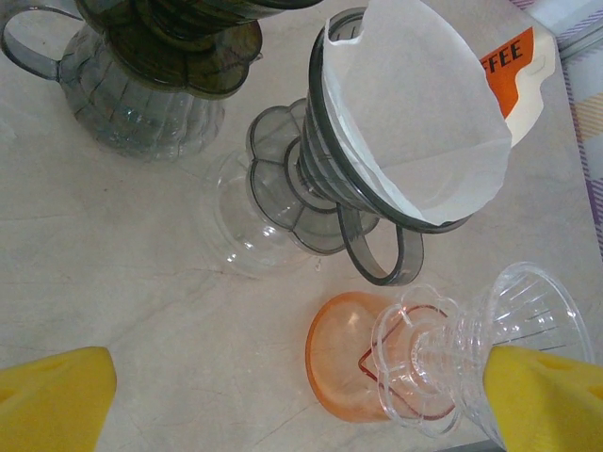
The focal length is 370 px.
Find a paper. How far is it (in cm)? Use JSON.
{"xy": [417, 121], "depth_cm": 18.7}
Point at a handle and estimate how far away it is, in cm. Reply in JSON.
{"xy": [42, 66], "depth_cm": 23.2}
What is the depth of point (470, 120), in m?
0.179
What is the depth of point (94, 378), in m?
0.085
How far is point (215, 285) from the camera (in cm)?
27.4
